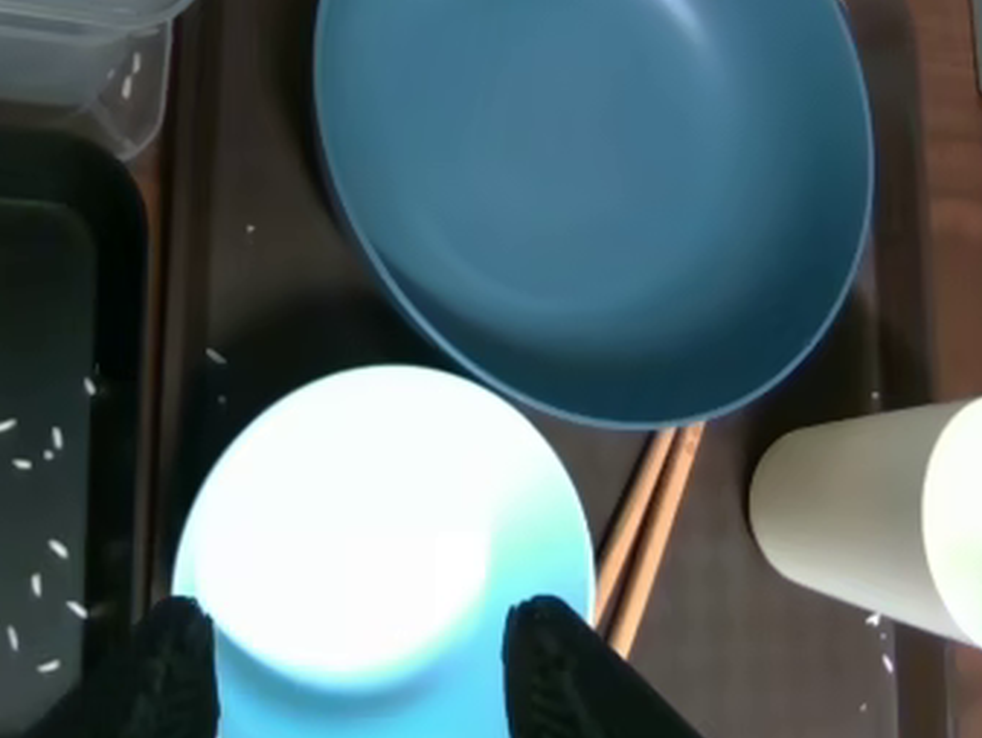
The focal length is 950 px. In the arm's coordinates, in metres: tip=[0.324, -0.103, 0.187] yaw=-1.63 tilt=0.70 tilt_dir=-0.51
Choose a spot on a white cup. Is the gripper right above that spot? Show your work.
White cup: pixel (931, 515)
Going straight down, the gripper lands at: (122, 528)
Error right in the picture ≈ 0.213 m
Error up in the picture ≈ 0.006 m
Picture right, in the arm's axes = (cos(yaw), sin(yaw)) = (cos(-1.63), sin(-1.63)) = (-0.059, -0.998)
Picture up, in the arm's axes = (-sin(yaw), cos(yaw)) = (0.998, -0.059)
Move = error right * picture right + error up * picture up = 0.213 * (-0.059, -0.998) + 0.006 * (0.998, -0.059) = (-0.007, -0.213) m
Goal = tip + move = (0.324, -0.103) + (-0.007, -0.213) = (0.317, -0.316) m
Length of the move = sqrt((-0.007)^2 + (-0.213)^2) = 0.213 m
Lined up (within 0.02 m)? 0.213 >= 0.02, so no
